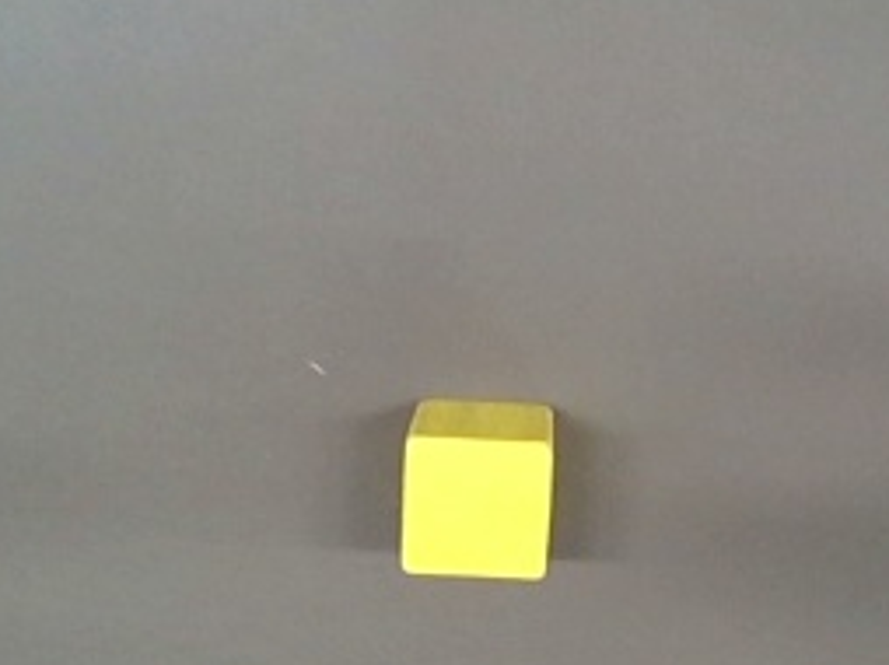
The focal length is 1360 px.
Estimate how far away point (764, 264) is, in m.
0.488
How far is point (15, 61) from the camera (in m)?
0.475
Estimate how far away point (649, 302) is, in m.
0.491
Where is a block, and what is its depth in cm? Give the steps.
Pixel: (481, 456)
Edges: (477, 404), (477, 575)
Size in pixels = 575 - 404 = 171 px
Real size ~ 6.0 cm
Depth = focal length * real size / size in pixels = 1360 * 6.0 / 171 = 47.7 cm
